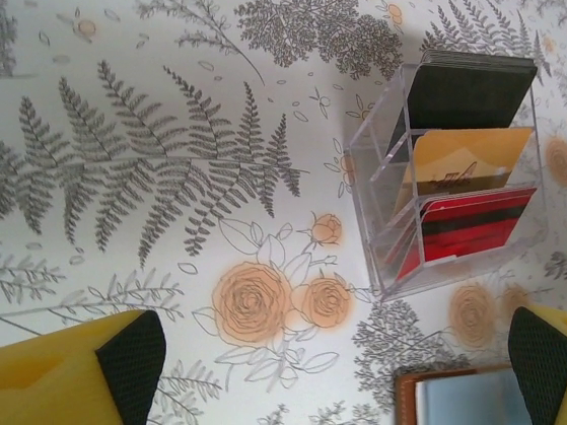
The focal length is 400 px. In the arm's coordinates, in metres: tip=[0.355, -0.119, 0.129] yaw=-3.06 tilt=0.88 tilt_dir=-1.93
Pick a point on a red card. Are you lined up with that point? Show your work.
Red card: pixel (472, 224)
Going straight down, the gripper lands at: (226, 319)
Gap right in the image ~ 0.123 m
Gap up in the image ~ 0.049 m
Image right, in the arm's axes = (cos(yaw), sin(yaw)) = (cos(-3.06), sin(-3.06)) = (-0.997, -0.082)
Image up, in the arm's axes = (-sin(yaw), cos(yaw)) = (0.082, -0.997)
Move = gap right * image right + gap up * image up = 0.123 * (-0.997, -0.082) + 0.049 * (0.082, -0.997) = (-0.119, -0.059) m
New position = tip + move = (0.355, -0.119) + (-0.119, -0.059) = (0.236, -0.178) m
Distance to move = sqrt((-0.119)**2 + (-0.059)**2) = 0.133 m
Lined up (within 0.02 m)? 0.133 >= 0.02, so no
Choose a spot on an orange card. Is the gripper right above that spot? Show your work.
Orange card: pixel (472, 163)
Going straight down, the gripper lands at: (226, 319)
Gap right in the image ~ 0.121 m
Gap up in the image ~ 0.082 m
Image right, in the arm's axes = (cos(yaw), sin(yaw)) = (cos(-3.06), sin(-3.06)) = (-0.997, -0.082)
Image up, in the arm's axes = (-sin(yaw), cos(yaw)) = (0.082, -0.997)
Move = gap right * image right + gap up * image up = 0.121 * (-0.997, -0.082) + 0.082 * (0.082, -0.997) = (-0.114, -0.092) m
New position = tip + move = (0.355, -0.119) + (-0.114, -0.092) = (0.241, -0.211) m
Distance to move = sqrt((-0.114)**2 + (-0.092)**2) = 0.146 m
Lined up (within 0.02 m)? 0.146 >= 0.02, so no
